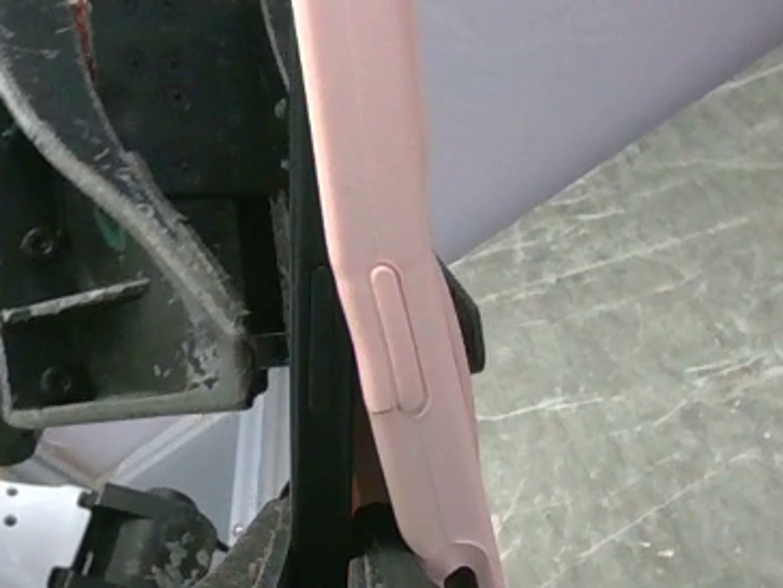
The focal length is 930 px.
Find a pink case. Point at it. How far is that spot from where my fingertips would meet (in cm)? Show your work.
Where the fingertips would meet: pixel (332, 521), depth ≈ 14.9 cm
Pink case: pixel (387, 256), depth ≈ 10.8 cm
Forward = object depth − fingertip depth = 10.8 − 14.9 = -4.1 cm
Right of the fingertips ≈ 0.8 cm
Down from the fingertips ≈ -3.6 cm
Total distance = √(forward² + right² + down²) = √((-4.1)² + 0.8² + (-3.6)²) = 5.5 cm
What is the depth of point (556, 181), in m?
0.67
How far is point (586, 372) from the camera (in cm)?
53.6
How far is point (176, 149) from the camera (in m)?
0.21
